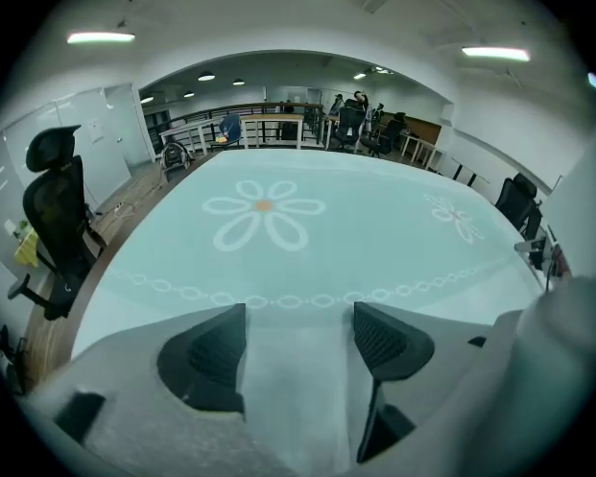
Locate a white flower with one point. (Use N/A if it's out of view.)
column 264, row 205

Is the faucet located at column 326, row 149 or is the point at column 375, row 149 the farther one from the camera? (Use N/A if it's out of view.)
N/A

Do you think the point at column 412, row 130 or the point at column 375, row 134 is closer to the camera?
The point at column 375, row 134.

